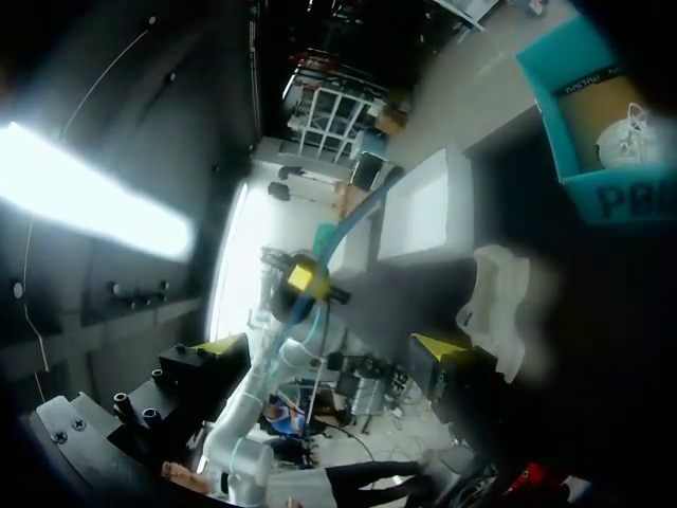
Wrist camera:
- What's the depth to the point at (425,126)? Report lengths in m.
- Somewhere near 2.21 meters.
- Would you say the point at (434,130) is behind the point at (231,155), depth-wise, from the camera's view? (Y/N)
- N
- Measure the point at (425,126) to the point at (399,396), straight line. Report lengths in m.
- Around 2.92 meters, point to point.
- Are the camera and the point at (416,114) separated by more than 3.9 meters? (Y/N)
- N
